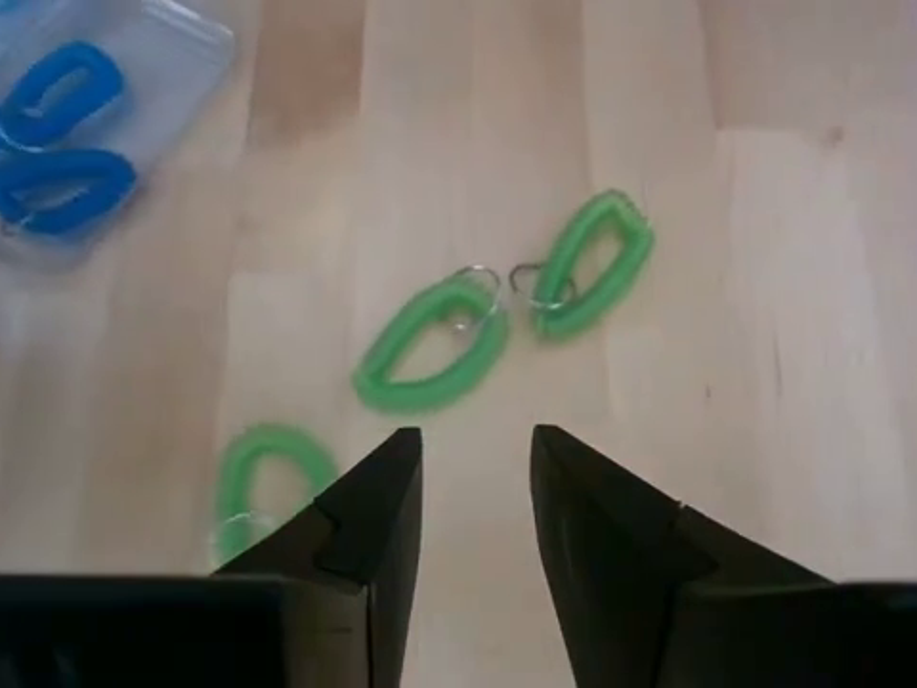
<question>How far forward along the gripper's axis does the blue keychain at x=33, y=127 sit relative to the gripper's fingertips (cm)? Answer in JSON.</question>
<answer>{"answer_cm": 18.0}</answer>
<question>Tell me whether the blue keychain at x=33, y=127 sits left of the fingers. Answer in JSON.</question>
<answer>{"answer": true}</answer>
